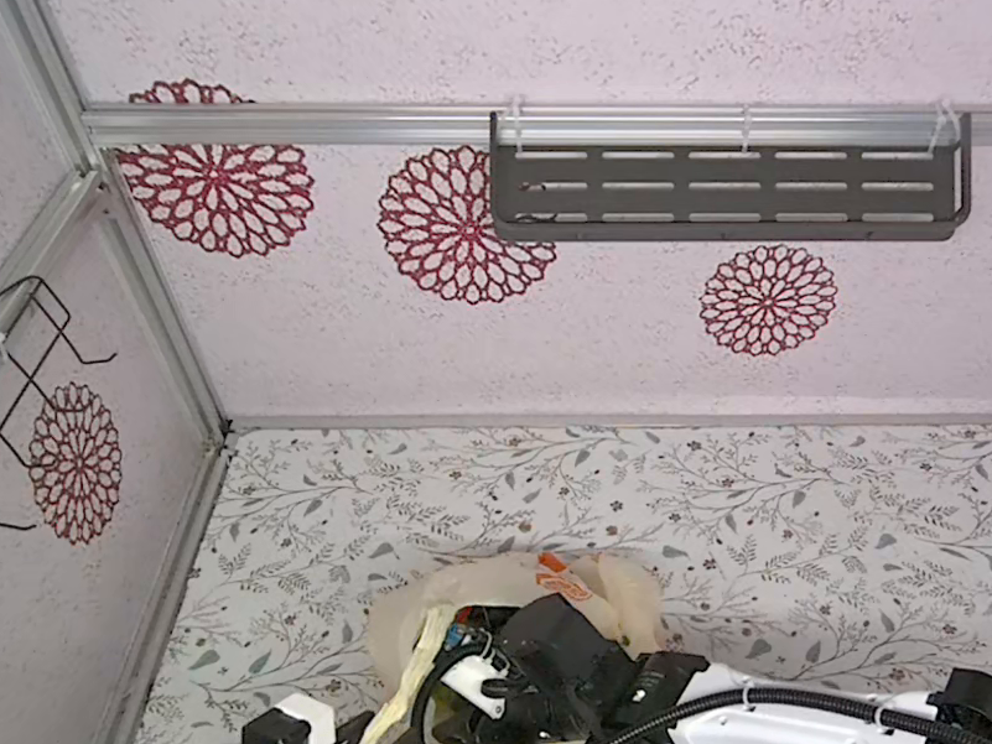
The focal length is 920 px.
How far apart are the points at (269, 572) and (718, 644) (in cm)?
53.0
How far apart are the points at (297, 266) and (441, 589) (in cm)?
51.4
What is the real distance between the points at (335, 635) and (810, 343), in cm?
69.3
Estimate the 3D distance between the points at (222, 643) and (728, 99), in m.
0.796
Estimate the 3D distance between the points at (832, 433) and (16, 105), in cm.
97.0
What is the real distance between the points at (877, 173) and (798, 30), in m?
0.164
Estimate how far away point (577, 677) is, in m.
0.672
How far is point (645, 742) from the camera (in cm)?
64.4
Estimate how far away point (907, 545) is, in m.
1.112
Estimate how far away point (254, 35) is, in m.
0.886
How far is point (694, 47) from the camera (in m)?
0.901
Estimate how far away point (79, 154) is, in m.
0.943
